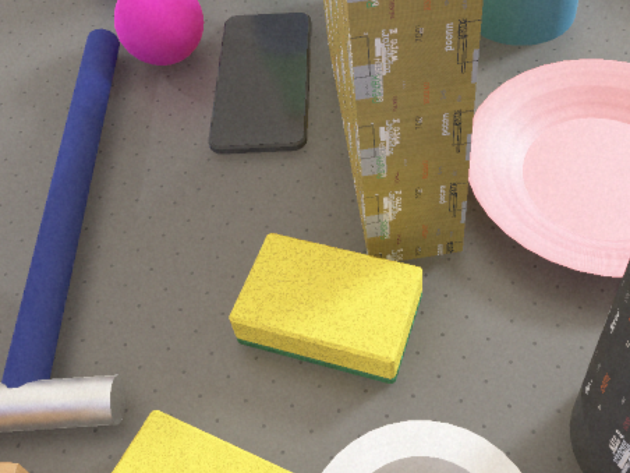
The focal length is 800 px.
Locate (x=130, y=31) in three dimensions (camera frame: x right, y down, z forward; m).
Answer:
(-0.135, -0.150, 0.590)

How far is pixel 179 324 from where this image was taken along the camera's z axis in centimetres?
49.7

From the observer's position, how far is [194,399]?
18.39 inches

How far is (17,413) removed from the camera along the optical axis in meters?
0.448

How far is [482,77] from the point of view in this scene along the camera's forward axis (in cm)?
59.4

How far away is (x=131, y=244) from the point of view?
0.536m

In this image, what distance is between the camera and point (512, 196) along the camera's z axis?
515 millimetres

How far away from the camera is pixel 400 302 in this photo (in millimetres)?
455

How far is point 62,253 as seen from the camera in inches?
20.08

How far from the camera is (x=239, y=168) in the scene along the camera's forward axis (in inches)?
22.25

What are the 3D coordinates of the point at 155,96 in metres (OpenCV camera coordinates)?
(-0.121, -0.107, 0.615)
